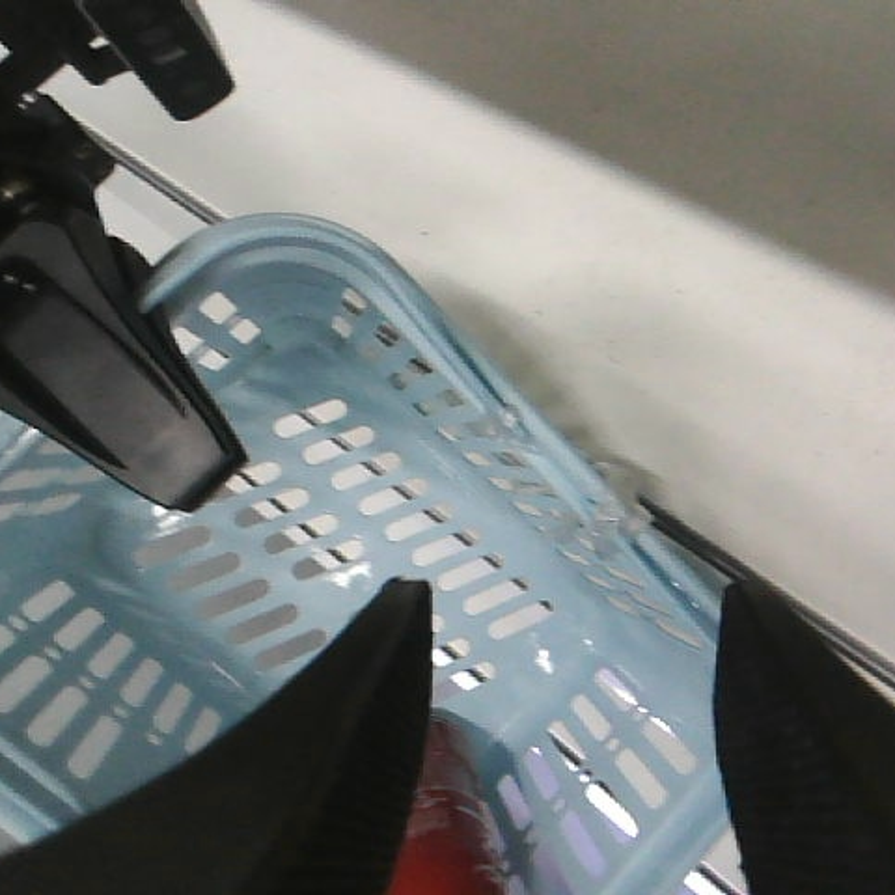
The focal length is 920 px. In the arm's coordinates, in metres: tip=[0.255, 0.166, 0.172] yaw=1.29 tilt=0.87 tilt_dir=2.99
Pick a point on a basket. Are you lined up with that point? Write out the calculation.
Basket: at (142, 623)
Spot straight below the gripper: (665, 819)
Gap right in the image ≈ -0.204 m
Gap up in the image ≈ 0.072 m
Image right, in the arm's axes = (cos(yaw), sin(yaw)) = (cos(1.29), sin(1.29)) = (0.277, 0.961)
Image up, in the arm's axes = (-sin(yaw), cos(yaw)) = (-0.961, 0.277)
Move = gap right × image right + gap up × image up = -0.204 × (0.277, 0.961) + 0.072 × (-0.961, 0.277) = (-0.126, -0.176) m
Goal = tip + move = (0.255, 0.166) + (-0.126, -0.176) = (0.129, -0.010) m
Distance to move = √((-0.126)² + (-0.176)²) = 0.216 m
Lined up (within 0.02 m)? 0.216 ≥ 0.02, so no
